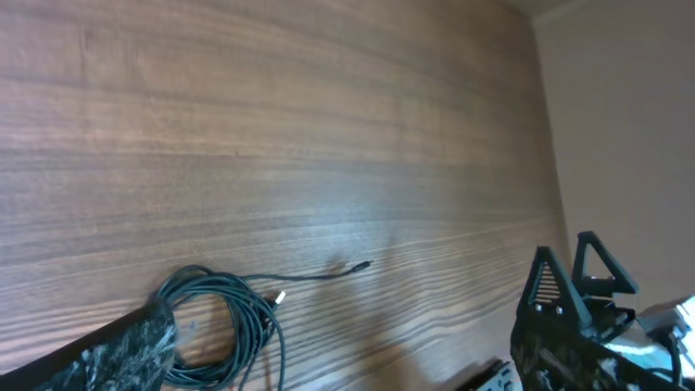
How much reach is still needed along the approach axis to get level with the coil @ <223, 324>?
about 169 mm

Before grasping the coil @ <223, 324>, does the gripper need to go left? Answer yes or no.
yes

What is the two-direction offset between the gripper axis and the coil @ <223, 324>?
left by 116 mm, down by 177 mm

